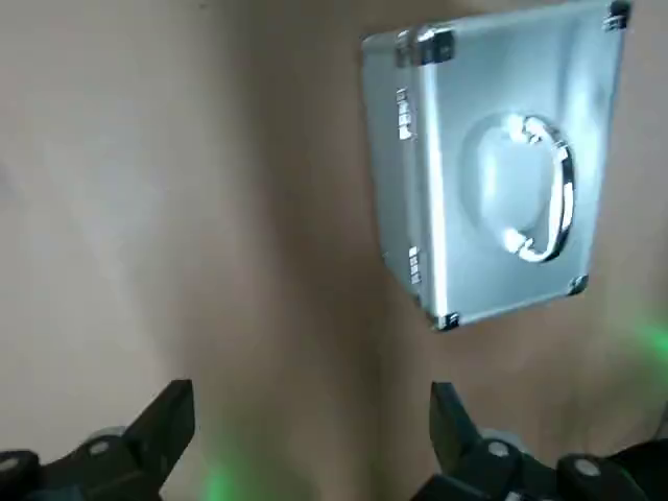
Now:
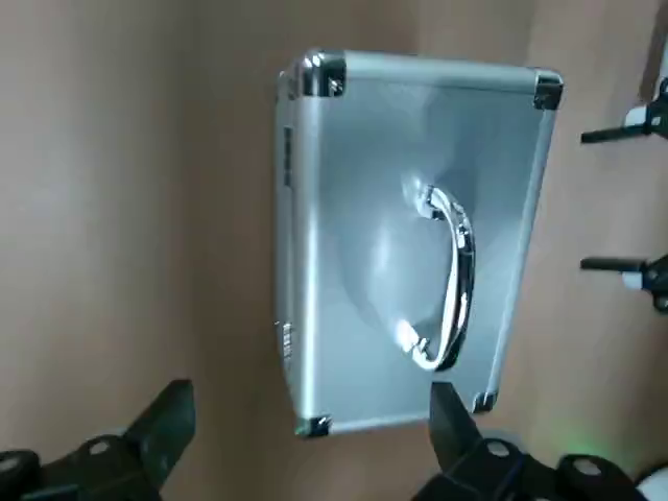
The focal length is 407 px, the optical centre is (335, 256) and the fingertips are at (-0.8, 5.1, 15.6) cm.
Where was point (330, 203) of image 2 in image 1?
[447, 145]
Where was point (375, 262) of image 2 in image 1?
[484, 186]
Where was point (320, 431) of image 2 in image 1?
[453, 324]
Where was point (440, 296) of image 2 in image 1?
[538, 203]
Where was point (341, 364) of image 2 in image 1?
[464, 271]
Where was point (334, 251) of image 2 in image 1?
[453, 182]
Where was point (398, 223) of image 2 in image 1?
[500, 151]
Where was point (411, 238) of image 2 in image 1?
[511, 161]
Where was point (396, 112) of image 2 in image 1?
[493, 60]
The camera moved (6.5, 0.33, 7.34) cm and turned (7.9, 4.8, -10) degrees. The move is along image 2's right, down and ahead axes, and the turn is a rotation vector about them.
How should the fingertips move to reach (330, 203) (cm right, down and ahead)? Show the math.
Match in image 1: (447, 145)
Lens distortion: small
With the camera's turn undone = (447, 145) rotated by (-7.9, -4.8, 10) degrees = (421, 222)
Shift in x = 421 - 330 = 91 px
Pixels from centre = 421 - 335 = 86 px
Depth = (focal length * move right - pixels from centre * move ahead) / shift = (407 * 6.5 - 86 * 7.34) / 91 = (2645.5 - 631.24) / 91 = 2014.26 / 91 = 22.1 cm
Right of the camera = (x - centre x) * depth / focal length = (330 - 335) * 22.1 / 407 = -0.3 cm
Down from the camera = (y - centre y) * depth / focal length = (203 - 256) * 22.1 / 407 = -2.9 cm
From the fingertips = (right, down, depth) - fingertips = (-0.3, -2.9, 22.1) - (-0.8, 5.1, 15.6) = (0.5, -8.0, 6.5) cm
If I closed now, would that point be between the fingertips? no
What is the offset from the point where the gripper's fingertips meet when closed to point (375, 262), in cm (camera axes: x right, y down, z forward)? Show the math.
Match in image 1: (484, 186)
Lens distortion: small
With the camera's turn undone = (484, 186) rotated by (-7.9, -4.8, 10) degrees = (450, 267)
Shift in x = 450 - 375 = 75 px
Pixels from centre = 450 - 335 = 115 px
Depth = (focal length * move right - pixels from centre * move ahead) / shift = (407 * 6.5 - 115 * 7.34) / 75 = (2645.5 - 844.1) / 75 = 1801.4 / 75 = 24.0 cm
Right of the camera = (x - centre x) * depth / focal length = (375 - 335) * 24.0 / 407 = 2.4 cm
Down from the camera = (y - centre y) * depth / focal length = (262 - 256) * 24.0 / 407 = 0.4 cm
From the fingertips = (right, down, depth) - fingertips = (2.4, 0.4, 24.0) - (-0.8, 5.1, 15.6) = (3.2, -4.7, 8.4) cm
If I closed now, would that point be between the fingertips? no
